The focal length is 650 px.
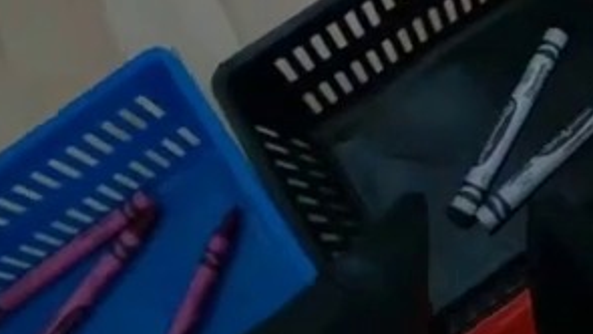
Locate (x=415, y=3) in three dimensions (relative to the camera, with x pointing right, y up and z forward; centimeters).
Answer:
(4.1, 5.7, 22.2)

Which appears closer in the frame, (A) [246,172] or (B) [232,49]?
(A) [246,172]

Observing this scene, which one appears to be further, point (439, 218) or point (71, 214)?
point (71, 214)

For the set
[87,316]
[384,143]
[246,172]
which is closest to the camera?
[246,172]

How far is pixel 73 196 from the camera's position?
0.826 feet

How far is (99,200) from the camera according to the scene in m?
0.26

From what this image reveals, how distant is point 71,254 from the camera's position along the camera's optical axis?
266 millimetres

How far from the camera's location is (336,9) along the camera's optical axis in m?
0.21

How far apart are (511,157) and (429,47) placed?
0.174ft

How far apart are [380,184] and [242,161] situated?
65 mm

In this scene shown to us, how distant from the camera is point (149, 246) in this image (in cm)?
26.4

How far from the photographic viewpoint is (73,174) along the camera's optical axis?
0.24 m

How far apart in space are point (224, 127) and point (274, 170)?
20 millimetres

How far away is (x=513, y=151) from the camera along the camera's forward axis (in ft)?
0.75

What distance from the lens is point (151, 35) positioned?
0.946 feet

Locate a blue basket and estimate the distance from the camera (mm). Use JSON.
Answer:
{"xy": [161, 121], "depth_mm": 242}

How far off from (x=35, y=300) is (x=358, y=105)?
5.59 inches

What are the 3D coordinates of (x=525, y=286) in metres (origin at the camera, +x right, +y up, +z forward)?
(0.061, -0.032, 0.169)
